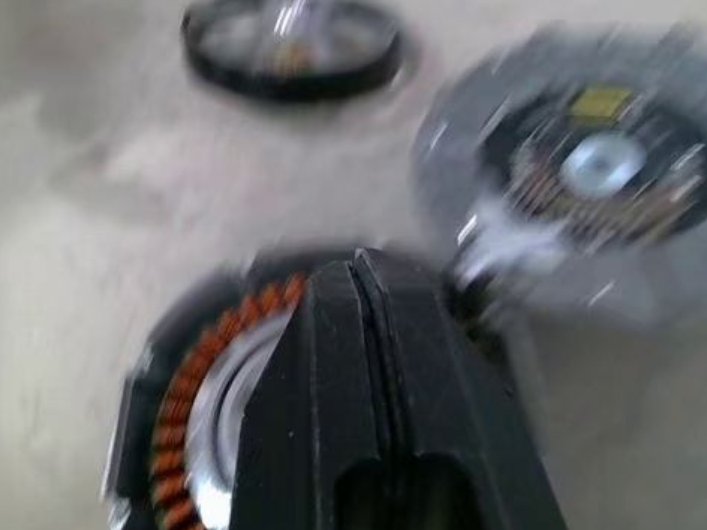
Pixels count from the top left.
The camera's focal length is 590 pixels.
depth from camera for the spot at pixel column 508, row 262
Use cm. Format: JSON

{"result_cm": 14.0}

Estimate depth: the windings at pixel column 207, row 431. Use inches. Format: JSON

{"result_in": 5.3}

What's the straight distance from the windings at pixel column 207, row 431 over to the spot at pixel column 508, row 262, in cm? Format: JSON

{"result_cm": 8.0}

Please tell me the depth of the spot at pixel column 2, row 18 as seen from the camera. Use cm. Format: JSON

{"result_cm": 32.6}

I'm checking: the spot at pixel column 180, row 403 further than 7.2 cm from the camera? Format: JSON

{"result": true}

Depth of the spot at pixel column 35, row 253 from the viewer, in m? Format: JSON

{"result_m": 0.211}

